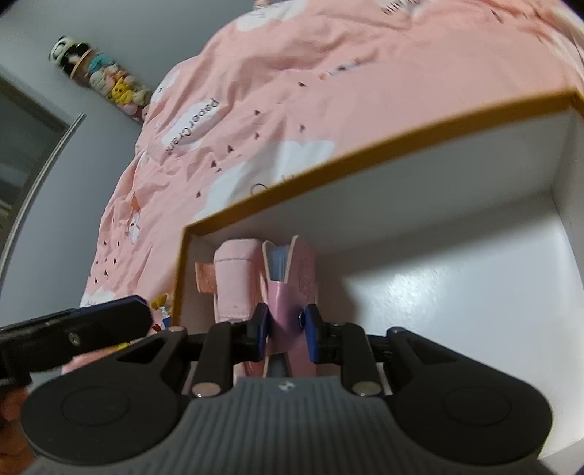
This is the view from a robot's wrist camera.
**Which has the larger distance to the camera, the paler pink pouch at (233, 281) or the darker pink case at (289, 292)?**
The paler pink pouch

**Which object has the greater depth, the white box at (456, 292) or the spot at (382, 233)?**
The spot at (382, 233)

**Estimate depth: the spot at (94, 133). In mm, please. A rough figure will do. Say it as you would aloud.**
One thousand four hundred seventy-nine millimetres

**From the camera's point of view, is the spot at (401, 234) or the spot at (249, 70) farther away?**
The spot at (249, 70)

